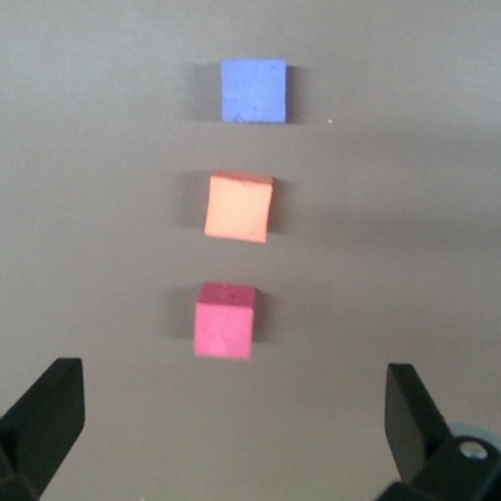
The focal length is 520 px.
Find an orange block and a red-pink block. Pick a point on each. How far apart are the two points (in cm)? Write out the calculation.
Orange block: at (241, 195), depth ≈ 51.2 cm
Red-pink block: at (224, 305), depth ≈ 54.3 cm
Difference in the image plane ≈ 11.8 cm
Depth difference = 54.3 - 51.2 = 3.1 cm
Total distance = √(difference in the image plane² + depth difference²) = √(11.8² + 3.1²) = 12.2 cm
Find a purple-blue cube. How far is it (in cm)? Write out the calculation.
Position in the image: (253, 82)
Edges: (223, 91), (285, 91)
Apparent size = 285 - 223 = 62 px
Actual size ≈ 6.0 cm
Depth = focal length · actual size / apparent size = 520 · 6.0 / 62 = 50.3 cm
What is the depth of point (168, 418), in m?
0.630
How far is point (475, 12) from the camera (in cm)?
53.4
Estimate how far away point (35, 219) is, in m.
0.580
